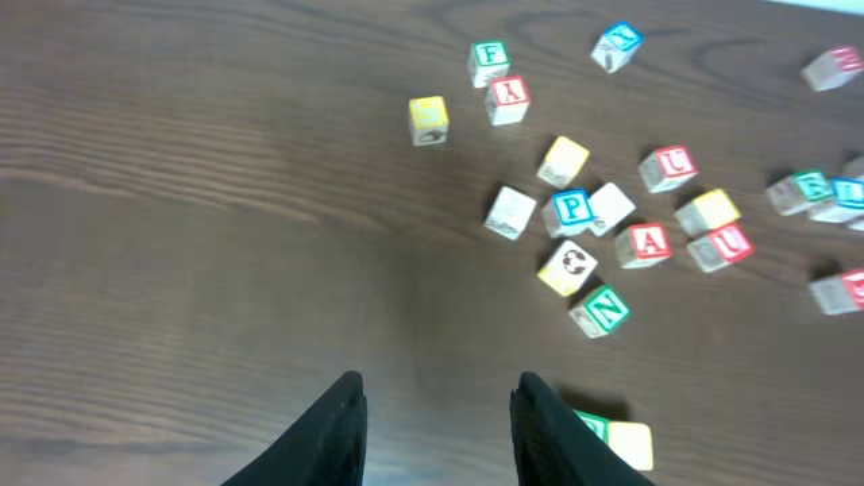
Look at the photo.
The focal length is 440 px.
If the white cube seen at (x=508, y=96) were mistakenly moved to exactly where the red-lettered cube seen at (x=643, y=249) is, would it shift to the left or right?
right
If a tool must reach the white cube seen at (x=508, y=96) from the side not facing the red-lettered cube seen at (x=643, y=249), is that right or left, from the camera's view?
left
